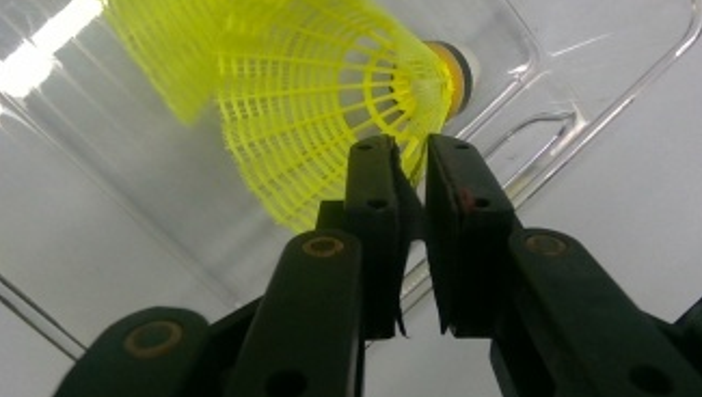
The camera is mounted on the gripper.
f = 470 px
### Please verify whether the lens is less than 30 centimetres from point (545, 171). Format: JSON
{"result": true}

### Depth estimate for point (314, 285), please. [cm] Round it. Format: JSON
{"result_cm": 7}

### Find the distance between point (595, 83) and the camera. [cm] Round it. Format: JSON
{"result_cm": 18}

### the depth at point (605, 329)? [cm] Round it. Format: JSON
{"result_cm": 6}

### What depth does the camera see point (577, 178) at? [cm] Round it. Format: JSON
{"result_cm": 19}

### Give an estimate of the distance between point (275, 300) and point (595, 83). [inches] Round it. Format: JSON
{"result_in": 7}

